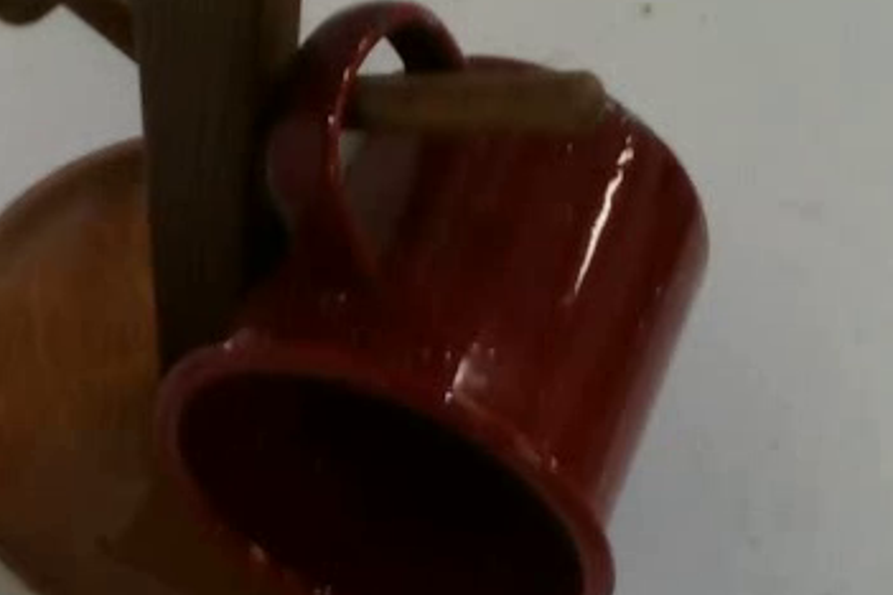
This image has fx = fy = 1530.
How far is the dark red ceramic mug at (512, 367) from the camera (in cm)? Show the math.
Actual size ≈ 7.7 cm
Opposite edges: (276, 271), (644, 421)
Apparent size = √((644 - 276)² + (421 - 271)²) = 397 px
Distance from the camera = focal length × actual size / apparent size = 1530 × 7.7 / 397 = 29.7 cm
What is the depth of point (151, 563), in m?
0.385
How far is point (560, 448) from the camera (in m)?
0.278
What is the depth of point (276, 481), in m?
0.348
